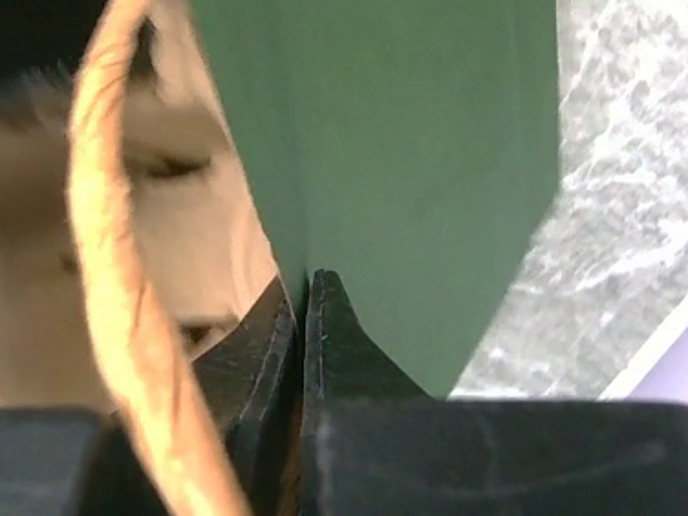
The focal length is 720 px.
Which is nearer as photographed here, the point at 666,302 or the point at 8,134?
the point at 8,134

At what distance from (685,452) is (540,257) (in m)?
0.420

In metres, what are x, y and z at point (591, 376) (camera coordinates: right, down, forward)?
(0.159, 0.075, 0.470)

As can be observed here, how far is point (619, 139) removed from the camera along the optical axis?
42.9 cm

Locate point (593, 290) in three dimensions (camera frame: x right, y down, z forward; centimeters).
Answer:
(15.6, 1.9, 45.3)

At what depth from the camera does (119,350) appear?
0.066 metres

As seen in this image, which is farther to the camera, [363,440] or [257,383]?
[257,383]

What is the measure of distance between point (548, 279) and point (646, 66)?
140mm

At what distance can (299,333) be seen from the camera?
0.109 metres

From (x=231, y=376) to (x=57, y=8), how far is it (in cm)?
9.9

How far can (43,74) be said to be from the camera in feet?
0.483

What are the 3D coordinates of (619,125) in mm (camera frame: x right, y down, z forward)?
(165, -80, 426)

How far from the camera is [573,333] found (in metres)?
0.459

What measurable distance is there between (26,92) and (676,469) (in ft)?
0.475

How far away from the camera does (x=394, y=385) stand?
0.286 ft

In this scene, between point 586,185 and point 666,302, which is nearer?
point 586,185

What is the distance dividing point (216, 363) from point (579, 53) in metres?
0.374

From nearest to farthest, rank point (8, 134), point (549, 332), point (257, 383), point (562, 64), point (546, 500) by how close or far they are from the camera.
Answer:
1. point (546, 500)
2. point (257, 383)
3. point (8, 134)
4. point (562, 64)
5. point (549, 332)

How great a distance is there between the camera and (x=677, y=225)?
1.483 feet

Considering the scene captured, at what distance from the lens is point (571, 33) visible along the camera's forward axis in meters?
0.405

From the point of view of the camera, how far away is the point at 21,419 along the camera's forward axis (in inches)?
1.34

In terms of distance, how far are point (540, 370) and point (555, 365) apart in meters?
0.010

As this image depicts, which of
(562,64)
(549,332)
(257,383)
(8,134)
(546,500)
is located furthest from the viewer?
(549,332)
